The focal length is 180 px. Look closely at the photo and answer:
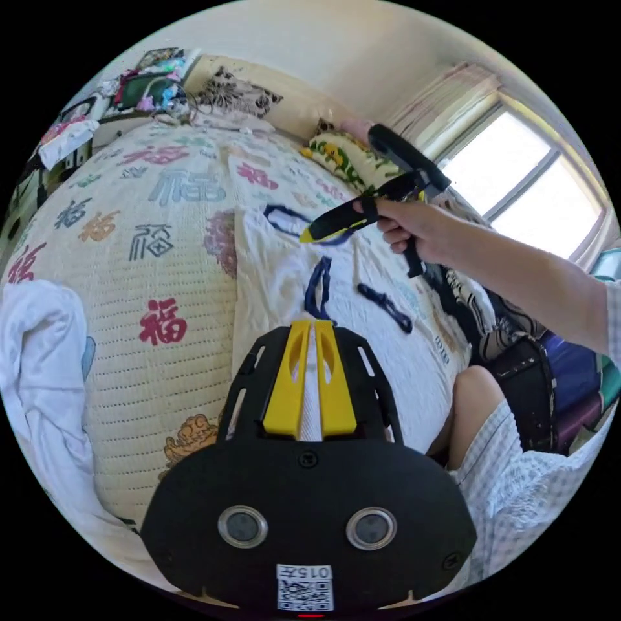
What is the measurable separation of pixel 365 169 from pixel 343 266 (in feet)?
4.793

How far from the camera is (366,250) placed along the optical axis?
0.654 metres

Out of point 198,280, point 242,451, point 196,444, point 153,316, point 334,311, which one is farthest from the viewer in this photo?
point 334,311

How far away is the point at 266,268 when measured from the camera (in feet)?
1.106

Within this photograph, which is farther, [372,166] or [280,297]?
[372,166]

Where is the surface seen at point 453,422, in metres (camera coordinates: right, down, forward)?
(0.566, 0.432, 0.530)

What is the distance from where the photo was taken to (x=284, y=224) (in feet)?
1.491

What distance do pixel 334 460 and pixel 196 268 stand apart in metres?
0.317

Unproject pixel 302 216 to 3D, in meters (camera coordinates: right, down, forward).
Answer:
(-0.036, -0.309, 0.508)

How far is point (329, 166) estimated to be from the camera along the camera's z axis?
1.323 metres

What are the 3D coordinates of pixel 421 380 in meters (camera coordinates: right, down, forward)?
(0.300, 0.177, 0.436)

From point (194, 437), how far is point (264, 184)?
725 mm

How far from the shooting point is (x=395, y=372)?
15.21 inches

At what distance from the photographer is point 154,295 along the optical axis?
198mm

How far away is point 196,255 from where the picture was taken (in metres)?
0.266

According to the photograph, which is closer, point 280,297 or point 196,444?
point 196,444

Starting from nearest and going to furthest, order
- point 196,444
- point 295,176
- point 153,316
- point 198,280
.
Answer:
1. point 196,444
2. point 153,316
3. point 198,280
4. point 295,176

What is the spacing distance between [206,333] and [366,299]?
38.7 centimetres

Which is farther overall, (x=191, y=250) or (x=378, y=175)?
(x=378, y=175)

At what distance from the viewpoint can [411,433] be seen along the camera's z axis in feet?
1.061

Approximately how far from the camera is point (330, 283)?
422 millimetres

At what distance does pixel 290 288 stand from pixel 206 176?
1.524 ft

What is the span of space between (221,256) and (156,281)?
0.407 ft
